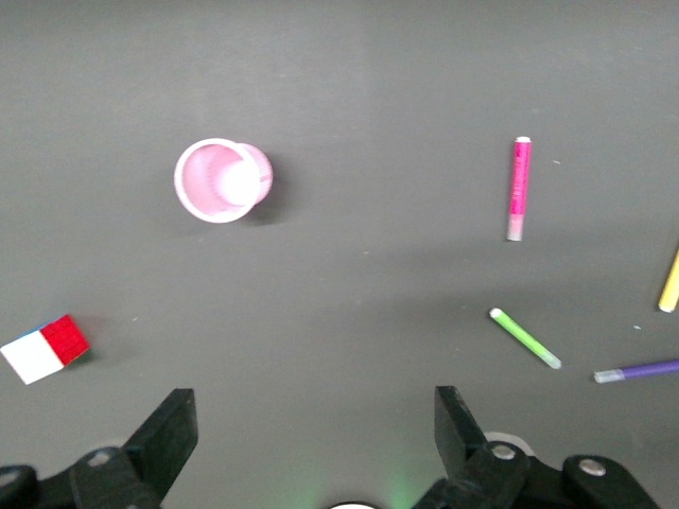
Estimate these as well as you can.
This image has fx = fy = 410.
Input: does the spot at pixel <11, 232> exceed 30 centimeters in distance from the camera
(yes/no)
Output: yes
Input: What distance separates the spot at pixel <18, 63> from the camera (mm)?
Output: Somewhere near 505 millimeters.
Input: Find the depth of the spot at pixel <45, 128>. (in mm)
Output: That's 524 millimeters.
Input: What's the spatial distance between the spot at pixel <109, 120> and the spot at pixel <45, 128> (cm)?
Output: Just about 8.6 centimeters.
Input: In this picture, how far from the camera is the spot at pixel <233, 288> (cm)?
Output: It's 57.7 centimeters away.
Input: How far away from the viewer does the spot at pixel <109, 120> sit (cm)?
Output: I'd say 52.1 centimeters.
